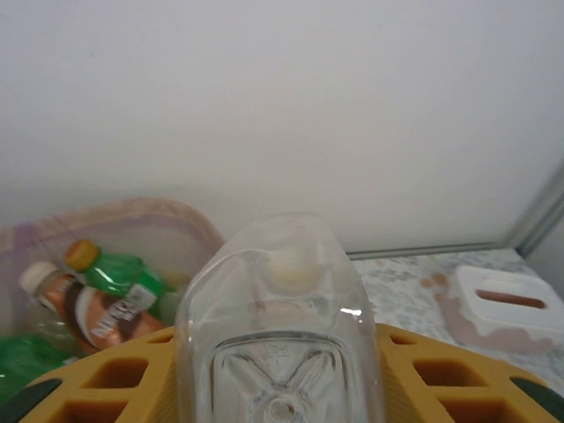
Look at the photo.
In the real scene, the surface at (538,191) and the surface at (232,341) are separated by 1010mm, point to point.
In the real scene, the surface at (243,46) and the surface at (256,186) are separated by 245mm, point to point.
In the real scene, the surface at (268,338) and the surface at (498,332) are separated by 672mm, point to point.
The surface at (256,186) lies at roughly 646mm from the camera.
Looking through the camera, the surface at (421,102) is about 605mm away.
